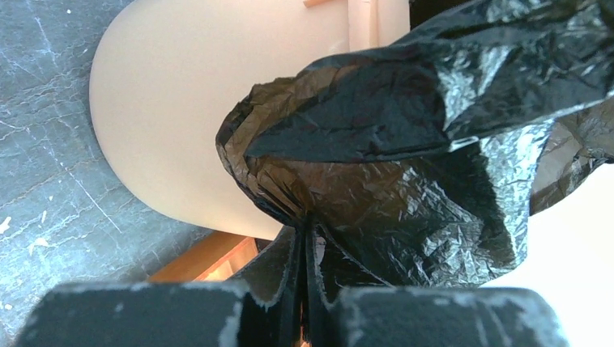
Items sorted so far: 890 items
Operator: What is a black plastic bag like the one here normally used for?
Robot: It is normally used for holding rubbish or carrying things.
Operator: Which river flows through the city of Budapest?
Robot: The Danube
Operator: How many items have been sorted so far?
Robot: 890 items have been sorted so far.
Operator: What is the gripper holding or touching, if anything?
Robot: It is pinching a thin black plastic bag.
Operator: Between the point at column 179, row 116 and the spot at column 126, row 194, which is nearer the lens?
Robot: I'd say the point at column 179, row 116.
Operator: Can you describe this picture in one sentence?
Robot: A dark gripper at the bottom of the view has a crumpled black plastic bag at its tips, above a rounded pale beige object, an orange item and a worn grey-blue surface.
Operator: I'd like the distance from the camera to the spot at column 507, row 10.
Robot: That's 8.1 cm.
